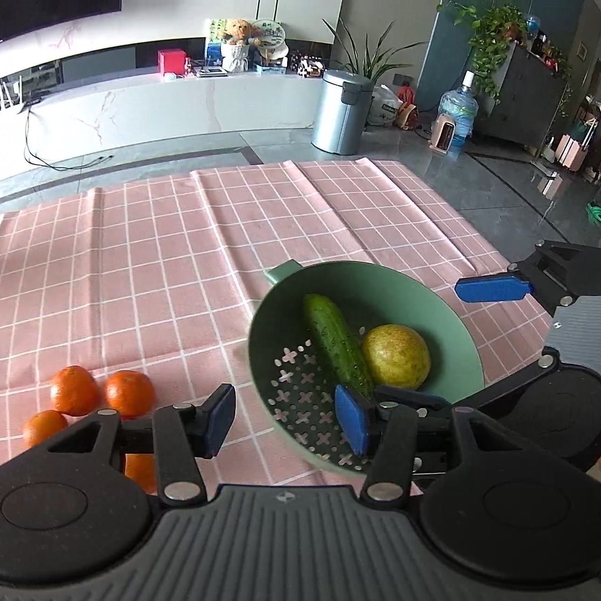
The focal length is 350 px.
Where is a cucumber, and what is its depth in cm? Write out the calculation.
Position in the image: (333, 336)
Edge pixels: (323, 353), (354, 337)
Apparent span = √((354 − 323)² + (353 − 337)²) = 35 px
Actual span ≈ 3.0 cm
Distance from the camera = focal length × actual span / apparent span = 350 × 3.0 / 35 = 30.0 cm
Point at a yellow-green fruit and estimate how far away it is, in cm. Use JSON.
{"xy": [397, 355], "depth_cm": 28.4}
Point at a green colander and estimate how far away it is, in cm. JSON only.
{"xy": [371, 295], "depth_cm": 33.3}
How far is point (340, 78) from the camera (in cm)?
129.8
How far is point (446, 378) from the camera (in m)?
0.29
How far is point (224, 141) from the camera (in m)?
1.54
